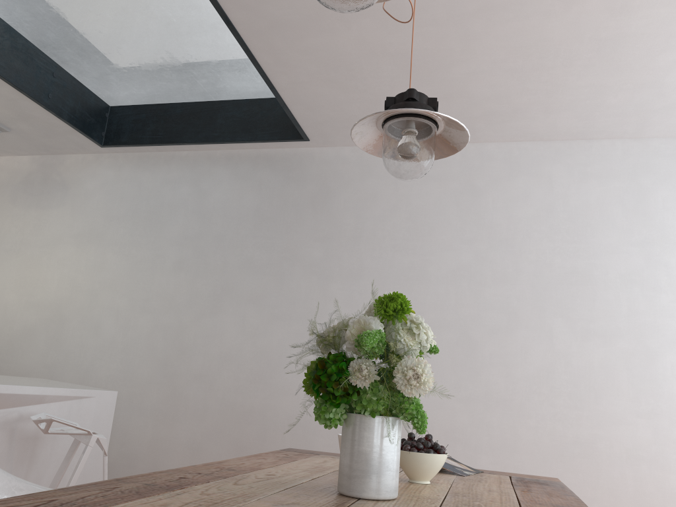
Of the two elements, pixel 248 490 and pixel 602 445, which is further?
pixel 602 445

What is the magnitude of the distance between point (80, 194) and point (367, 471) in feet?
11.9

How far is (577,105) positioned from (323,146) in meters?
1.54

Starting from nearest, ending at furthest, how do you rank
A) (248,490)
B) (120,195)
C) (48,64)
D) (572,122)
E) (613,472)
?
(248,490)
(613,472)
(572,122)
(48,64)
(120,195)

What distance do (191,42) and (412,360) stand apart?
2.72m

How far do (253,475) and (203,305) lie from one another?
7.92ft

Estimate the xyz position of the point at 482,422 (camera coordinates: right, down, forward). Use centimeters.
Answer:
(77, 91, 314)

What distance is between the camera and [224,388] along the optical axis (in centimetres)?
355

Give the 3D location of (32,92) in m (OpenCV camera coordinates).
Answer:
(-1.80, -0.95, 3.46)

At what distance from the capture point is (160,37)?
3278 mm

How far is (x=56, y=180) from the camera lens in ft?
14.0

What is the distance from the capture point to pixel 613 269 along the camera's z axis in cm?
318

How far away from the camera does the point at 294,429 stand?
3.38 meters

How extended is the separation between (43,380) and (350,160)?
2172 millimetres

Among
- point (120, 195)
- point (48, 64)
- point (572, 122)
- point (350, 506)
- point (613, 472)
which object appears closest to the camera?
point (350, 506)

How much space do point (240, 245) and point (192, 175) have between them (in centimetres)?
65

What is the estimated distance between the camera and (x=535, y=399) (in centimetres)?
311

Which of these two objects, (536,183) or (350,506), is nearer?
(350,506)

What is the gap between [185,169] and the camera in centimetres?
402

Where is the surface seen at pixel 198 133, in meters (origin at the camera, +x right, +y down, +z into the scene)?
(-0.93, -0.80, 3.91)

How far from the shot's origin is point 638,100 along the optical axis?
2940mm

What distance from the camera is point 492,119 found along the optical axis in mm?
3252

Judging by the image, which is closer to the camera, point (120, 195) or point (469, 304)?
point (469, 304)
